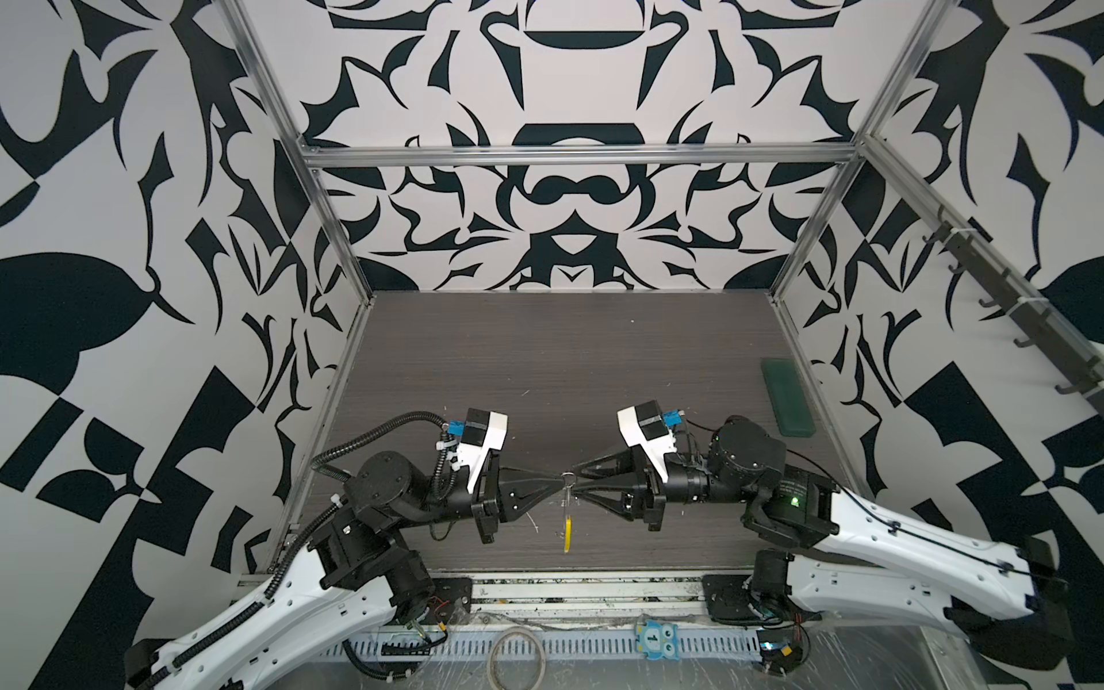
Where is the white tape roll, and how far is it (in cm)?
(490, 662), 68.1 cm
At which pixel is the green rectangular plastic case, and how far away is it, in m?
(786, 386), 1.031 m
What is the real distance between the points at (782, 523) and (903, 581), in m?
0.224
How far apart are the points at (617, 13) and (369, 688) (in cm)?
118.8
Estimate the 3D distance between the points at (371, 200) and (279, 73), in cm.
28.6
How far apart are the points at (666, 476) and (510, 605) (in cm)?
46.6
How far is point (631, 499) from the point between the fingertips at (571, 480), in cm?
7.2
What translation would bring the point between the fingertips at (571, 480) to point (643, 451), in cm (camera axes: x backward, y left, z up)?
5.5, -7.5, 4.9
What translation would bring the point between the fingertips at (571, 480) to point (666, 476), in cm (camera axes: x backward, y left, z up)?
3.8, -10.4, 1.6
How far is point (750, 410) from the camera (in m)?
1.010
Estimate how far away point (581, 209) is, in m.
1.074
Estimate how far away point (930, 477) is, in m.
0.708
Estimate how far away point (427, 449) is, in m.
0.491
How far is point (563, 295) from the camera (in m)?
1.255
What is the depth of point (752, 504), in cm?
48.6
